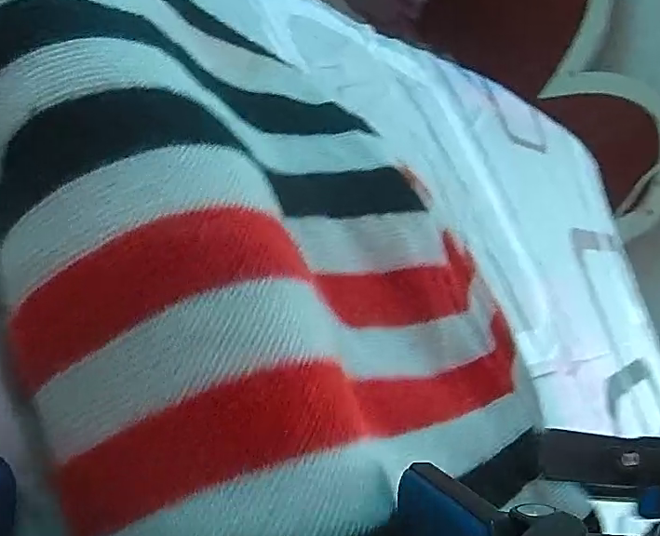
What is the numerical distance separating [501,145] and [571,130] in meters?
1.067

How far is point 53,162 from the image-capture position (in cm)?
14.5

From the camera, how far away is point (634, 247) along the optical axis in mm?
1542

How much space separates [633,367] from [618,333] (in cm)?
4.4

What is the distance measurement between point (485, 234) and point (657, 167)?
1.203 meters

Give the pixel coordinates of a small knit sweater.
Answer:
(192, 259)

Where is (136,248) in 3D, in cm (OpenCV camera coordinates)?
(-3.9, -0.4, 13.8)

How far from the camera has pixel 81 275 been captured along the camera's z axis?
0.449 ft

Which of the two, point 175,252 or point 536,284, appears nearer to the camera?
point 175,252

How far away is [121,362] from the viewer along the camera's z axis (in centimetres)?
13.3

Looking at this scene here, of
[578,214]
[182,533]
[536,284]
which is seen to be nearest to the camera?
[182,533]

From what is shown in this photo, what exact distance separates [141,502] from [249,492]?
21 mm

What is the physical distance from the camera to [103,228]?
13.9cm

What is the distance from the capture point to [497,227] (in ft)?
1.741

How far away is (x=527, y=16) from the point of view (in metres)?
1.658

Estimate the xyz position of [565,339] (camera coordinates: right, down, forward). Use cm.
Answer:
(19.9, 5.7, 55.8)

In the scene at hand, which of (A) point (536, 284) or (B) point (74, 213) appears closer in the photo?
(B) point (74, 213)

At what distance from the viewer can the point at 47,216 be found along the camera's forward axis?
14.1cm
